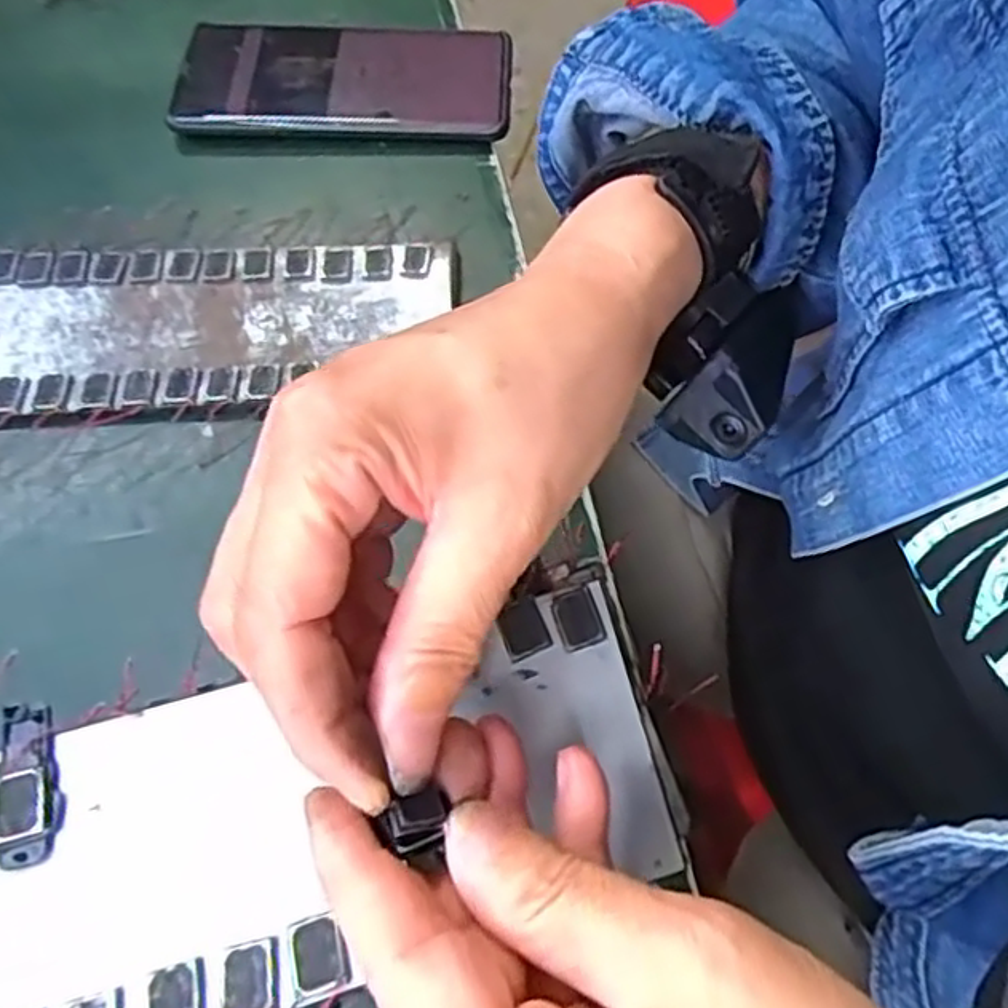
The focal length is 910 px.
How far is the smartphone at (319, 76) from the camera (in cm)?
46.7
